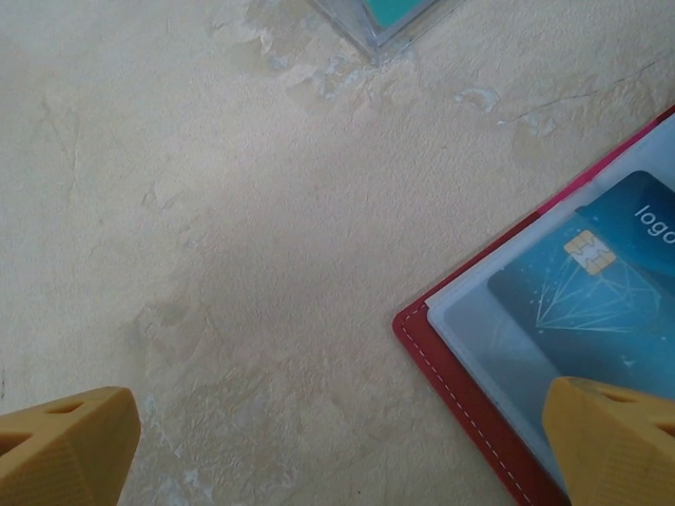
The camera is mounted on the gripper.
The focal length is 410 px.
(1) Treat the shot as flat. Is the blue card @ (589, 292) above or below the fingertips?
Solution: above
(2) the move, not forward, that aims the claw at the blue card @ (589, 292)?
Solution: right by 2.7 inches / up by 0.5 inches
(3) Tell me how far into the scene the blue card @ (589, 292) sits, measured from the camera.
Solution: 4.3 inches
